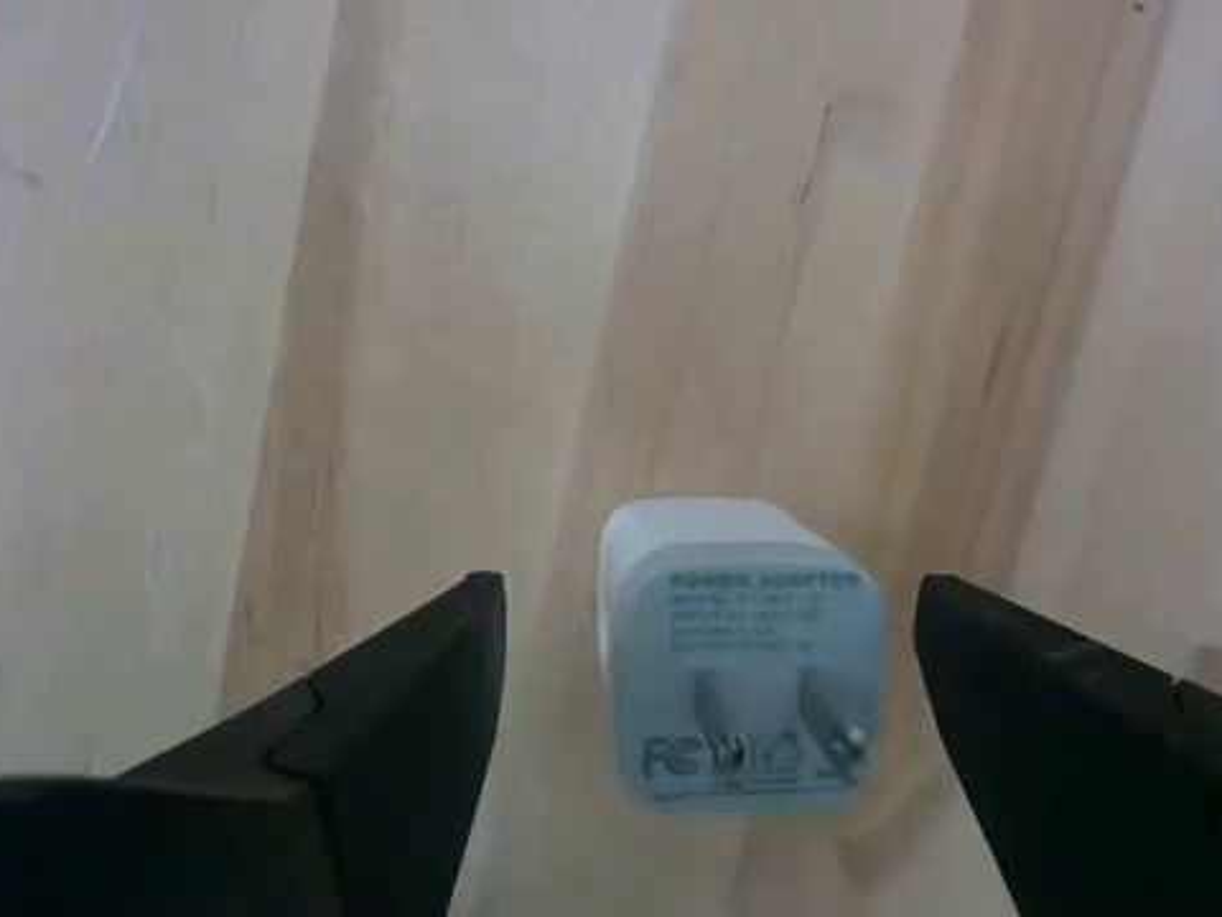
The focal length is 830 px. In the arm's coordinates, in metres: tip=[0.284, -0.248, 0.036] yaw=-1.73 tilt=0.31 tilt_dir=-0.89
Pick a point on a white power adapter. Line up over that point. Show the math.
White power adapter: at (739, 620)
Going straight down, the gripper lands at: (717, 609)
Offset right in the image ≈ -0.003 m
Offset up in the image ≈ 0.004 m
Image right, in the arm's axes = (cos(yaw), sin(yaw)) = (cos(-1.73), sin(-1.73)) = (-0.159, -0.987)
Image up, in the arm's axes = (-sin(yaw), cos(yaw)) = (0.987, -0.159)
Move = offset right · image right + offset up · image up = -0.003 · (-0.159, -0.987) + 0.004 · (0.987, -0.159) = (0.004, 0.002) m
New position = tip + move = (0.284, -0.248) + (0.004, 0.002) = (0.288, -0.246) m
Length of the move = √(0.004² + 0.002²) = 0.004 m
Lined up already (within 0.02 m)? 0.004 < 0.02, so yes
